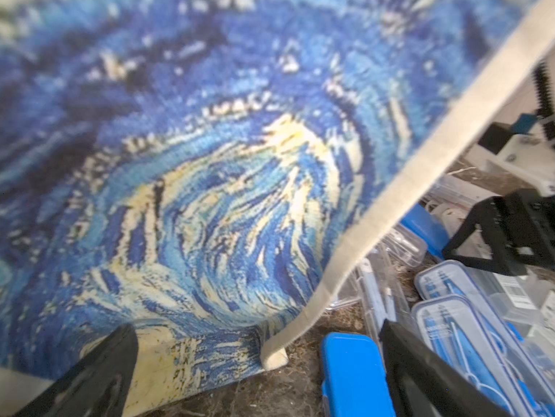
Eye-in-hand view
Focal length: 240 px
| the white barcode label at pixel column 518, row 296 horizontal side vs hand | Right. |
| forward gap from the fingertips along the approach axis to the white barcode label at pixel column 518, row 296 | 12cm. |
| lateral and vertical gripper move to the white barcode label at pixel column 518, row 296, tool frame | 27cm right, 11cm down. |
